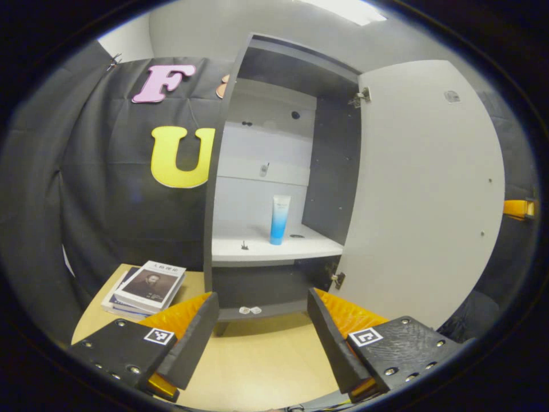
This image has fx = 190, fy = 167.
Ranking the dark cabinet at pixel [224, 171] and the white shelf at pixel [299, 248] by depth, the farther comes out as the dark cabinet.
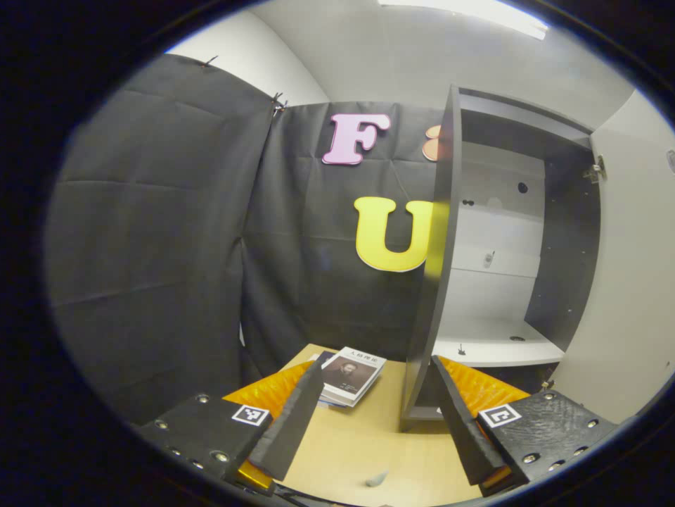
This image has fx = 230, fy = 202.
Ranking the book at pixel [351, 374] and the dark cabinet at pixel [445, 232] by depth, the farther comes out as the book.
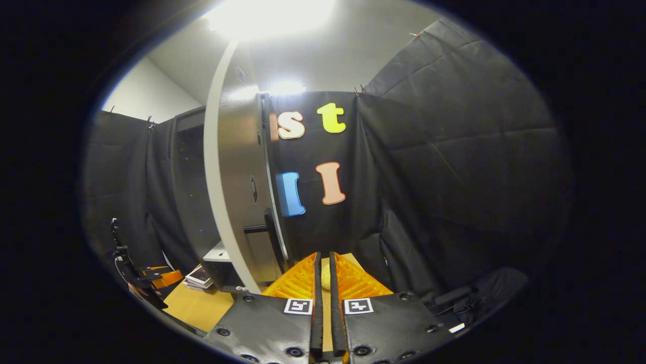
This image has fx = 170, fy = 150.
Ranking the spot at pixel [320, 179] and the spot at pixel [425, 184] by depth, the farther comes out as the spot at pixel [320, 179].
